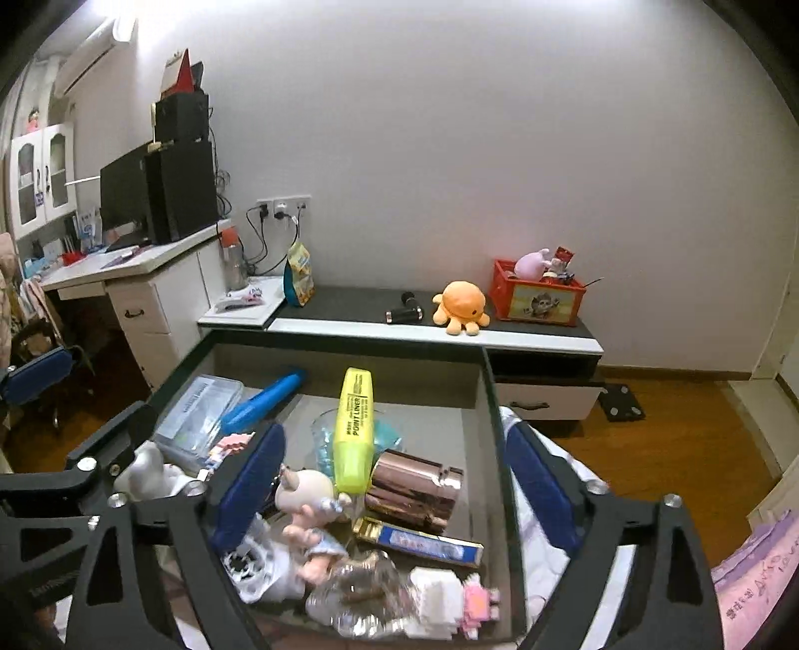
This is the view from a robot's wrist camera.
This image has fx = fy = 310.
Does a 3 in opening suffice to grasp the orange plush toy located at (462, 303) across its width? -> no
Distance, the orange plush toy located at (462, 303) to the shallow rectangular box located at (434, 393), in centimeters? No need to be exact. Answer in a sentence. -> A straight line from the orange plush toy located at (462, 303) to the shallow rectangular box located at (434, 393) would be 71 cm long.
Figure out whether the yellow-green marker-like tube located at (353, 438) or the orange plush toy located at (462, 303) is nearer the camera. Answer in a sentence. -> Checking the orange plush toy located at (462, 303) against the yellow-green marker-like tube located at (353, 438), the one with less depth is the yellow-green marker-like tube.
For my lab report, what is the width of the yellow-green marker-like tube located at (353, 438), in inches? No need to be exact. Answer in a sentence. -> The width across the yellow-green marker-like tube located at (353, 438) works out to 1 in.
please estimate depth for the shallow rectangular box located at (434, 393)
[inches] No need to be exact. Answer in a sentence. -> The distance between the lens and the shallow rectangular box located at (434, 393) is 11 in.
